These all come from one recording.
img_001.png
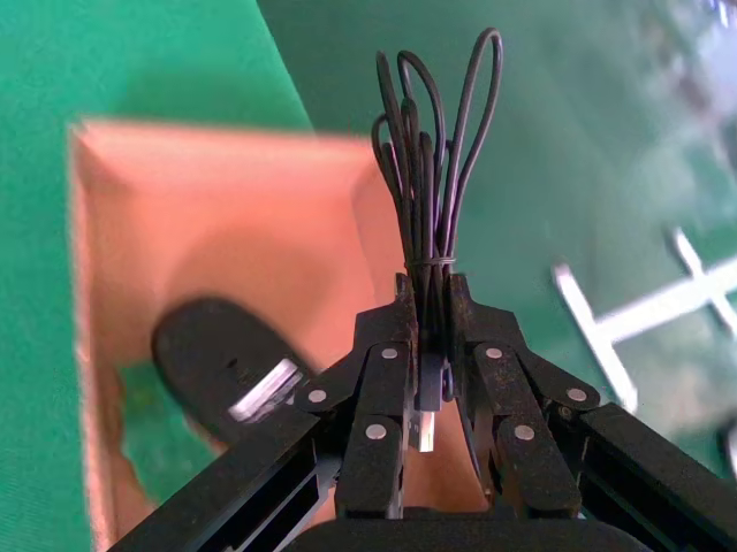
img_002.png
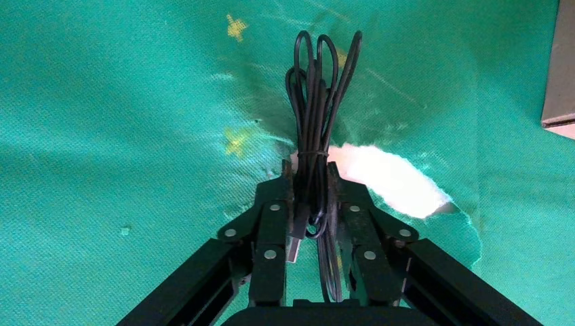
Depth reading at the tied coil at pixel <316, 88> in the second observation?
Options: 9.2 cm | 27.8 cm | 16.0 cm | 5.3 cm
16.0 cm
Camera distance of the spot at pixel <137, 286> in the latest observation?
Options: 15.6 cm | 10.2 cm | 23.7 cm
15.6 cm
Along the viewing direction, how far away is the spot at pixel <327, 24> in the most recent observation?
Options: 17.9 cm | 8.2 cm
17.9 cm
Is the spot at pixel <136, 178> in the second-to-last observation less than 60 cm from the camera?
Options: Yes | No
Yes
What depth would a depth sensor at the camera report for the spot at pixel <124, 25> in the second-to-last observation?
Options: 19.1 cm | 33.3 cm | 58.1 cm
33.3 cm
